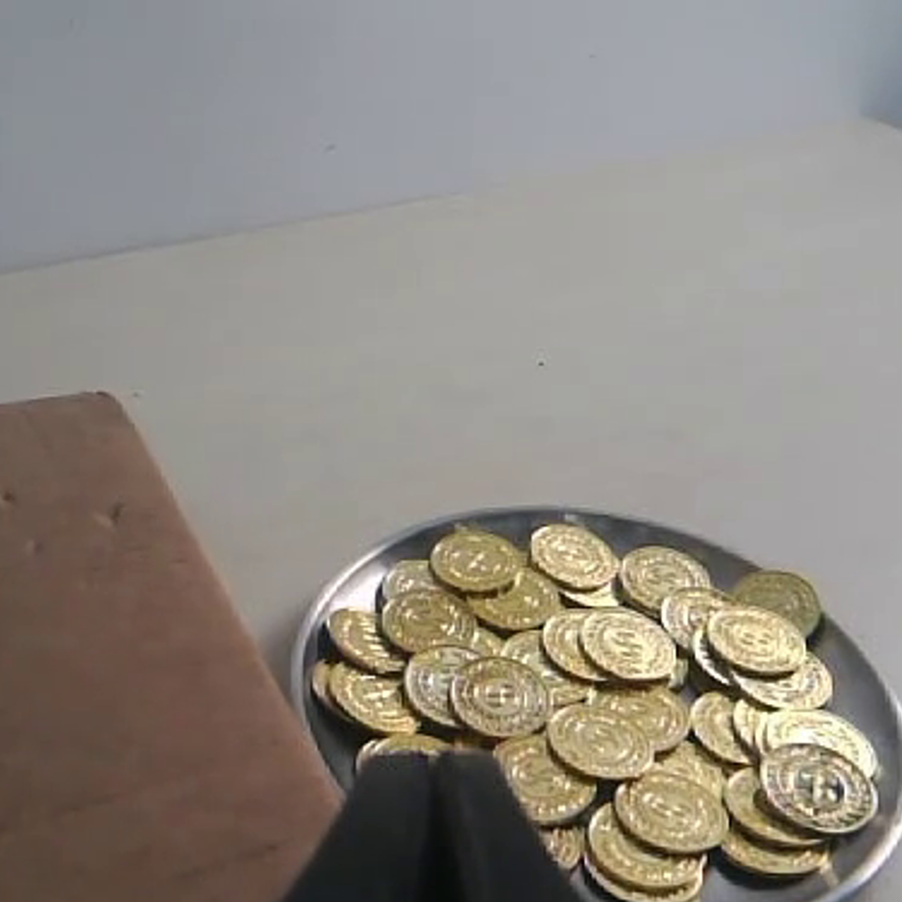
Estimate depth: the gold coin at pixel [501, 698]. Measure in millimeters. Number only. 390
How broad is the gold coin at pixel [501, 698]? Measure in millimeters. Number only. 33
